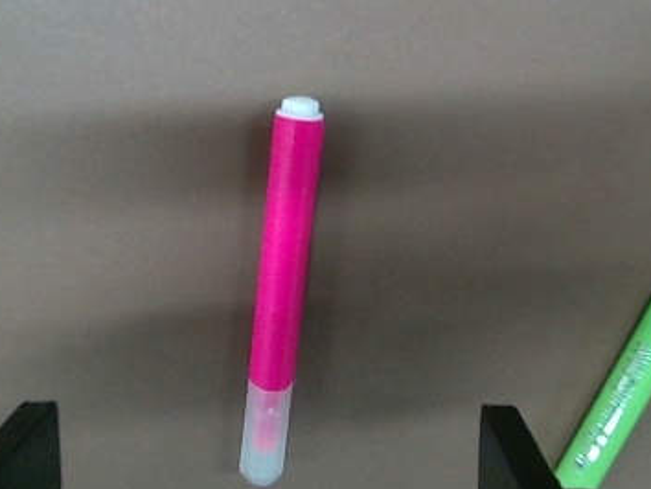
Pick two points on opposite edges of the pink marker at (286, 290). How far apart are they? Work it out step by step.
True size ≈ 1.4 cm
Endpoints: (258, 288), (302, 292)
Size in pixels = sqrt((302 - 258)^2 + (292 - 288)^2) = 44 px
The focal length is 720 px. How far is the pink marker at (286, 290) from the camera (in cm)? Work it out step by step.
Distance from the camera = focal length * true size / size in pixels = 720 * 1.4 / 44 = 22.9 cm
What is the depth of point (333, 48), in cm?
23.0
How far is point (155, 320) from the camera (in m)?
0.24
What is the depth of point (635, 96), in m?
0.25
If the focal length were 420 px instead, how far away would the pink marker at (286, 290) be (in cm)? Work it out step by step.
Distance from the camera = focal length * true size / size in pixels = 420 * 1.4 / 44 = 13.4 cm
